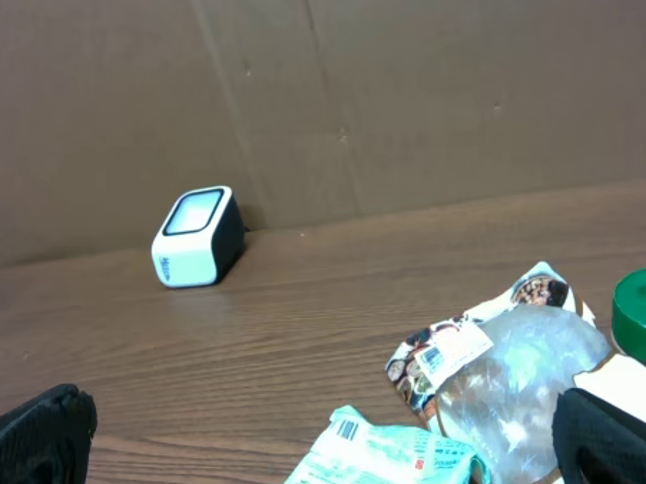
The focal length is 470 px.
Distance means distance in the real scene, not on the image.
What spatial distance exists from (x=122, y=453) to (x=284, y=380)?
5.32 inches

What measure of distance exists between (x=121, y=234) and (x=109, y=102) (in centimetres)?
22.3

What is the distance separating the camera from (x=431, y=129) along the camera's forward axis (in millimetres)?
570

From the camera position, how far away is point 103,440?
381 mm

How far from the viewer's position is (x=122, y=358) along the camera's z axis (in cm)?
48.2

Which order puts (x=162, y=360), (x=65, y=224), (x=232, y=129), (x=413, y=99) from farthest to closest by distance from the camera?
1. (x=65, y=224)
2. (x=232, y=129)
3. (x=413, y=99)
4. (x=162, y=360)

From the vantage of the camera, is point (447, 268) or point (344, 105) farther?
point (344, 105)

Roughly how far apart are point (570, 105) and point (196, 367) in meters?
0.489

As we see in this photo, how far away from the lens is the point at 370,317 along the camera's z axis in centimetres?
43.3

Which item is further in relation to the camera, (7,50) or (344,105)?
(7,50)

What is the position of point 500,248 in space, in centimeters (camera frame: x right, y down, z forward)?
(18.5, 0.7, 47.8)

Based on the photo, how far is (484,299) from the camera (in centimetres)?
40.9

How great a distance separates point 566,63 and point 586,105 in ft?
0.174

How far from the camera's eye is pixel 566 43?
49.1 centimetres

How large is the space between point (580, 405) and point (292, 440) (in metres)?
0.273

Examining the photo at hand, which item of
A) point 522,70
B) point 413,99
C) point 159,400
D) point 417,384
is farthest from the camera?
point 413,99

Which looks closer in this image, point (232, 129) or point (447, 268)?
point (447, 268)

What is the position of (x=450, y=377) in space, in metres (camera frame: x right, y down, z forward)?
(0.083, 0.088, 0.300)

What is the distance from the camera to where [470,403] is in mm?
283

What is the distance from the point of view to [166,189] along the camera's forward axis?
718 millimetres

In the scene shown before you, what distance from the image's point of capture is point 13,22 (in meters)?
0.653

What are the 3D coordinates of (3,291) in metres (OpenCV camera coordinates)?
(-0.522, 0.081, 0.766)

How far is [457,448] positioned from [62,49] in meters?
0.709
